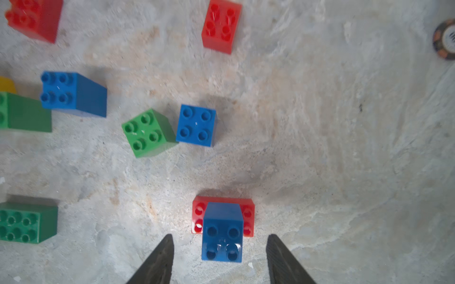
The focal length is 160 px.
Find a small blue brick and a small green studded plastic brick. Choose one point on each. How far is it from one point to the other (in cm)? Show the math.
Small blue brick: at (196, 127), depth: about 14.3 cm
Small green studded plastic brick: at (149, 132), depth: about 14.5 cm
Difference across the image: about 4.3 cm
Depth difference = 14.5 - 14.3 = 0.2 cm
Straight-line distance = sqrt(difference across the image^2 + depth difference^2) = sqrt(4.3^2 + 0.2^2) = 4.3 cm
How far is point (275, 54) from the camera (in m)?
0.177
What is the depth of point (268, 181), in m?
0.178
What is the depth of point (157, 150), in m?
0.161
